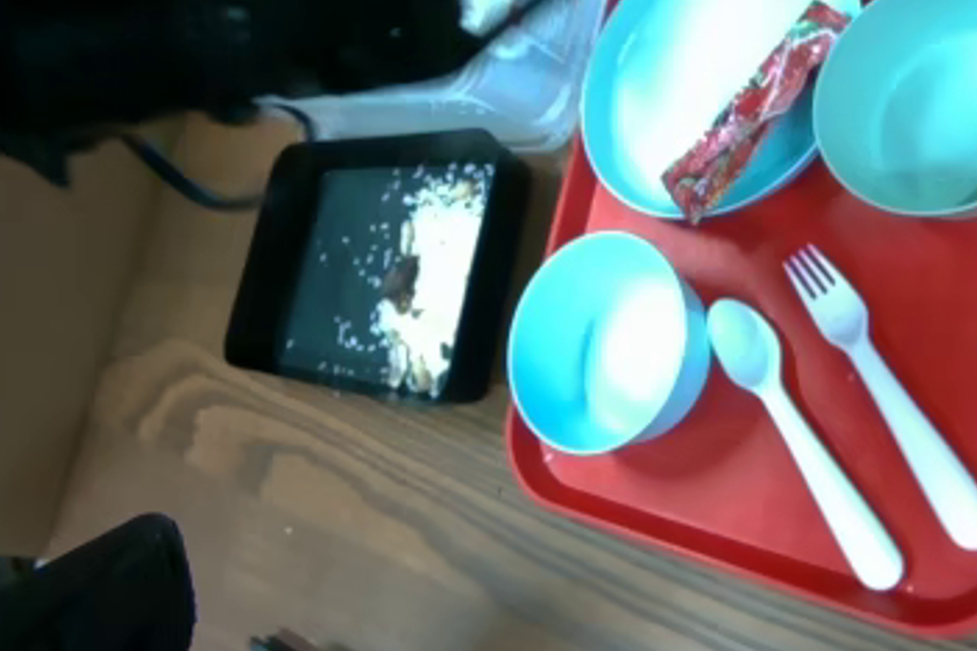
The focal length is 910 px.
<question>Is the pale blue bowl at (953, 70) leftward or rightward of the gripper?</question>
<answer>right</answer>
<question>If the hand keeps moving straight where it points, how far until the fingertips are level with the pale blue bowl at (953, 70)?</question>
<answer>0.367 meters</answer>
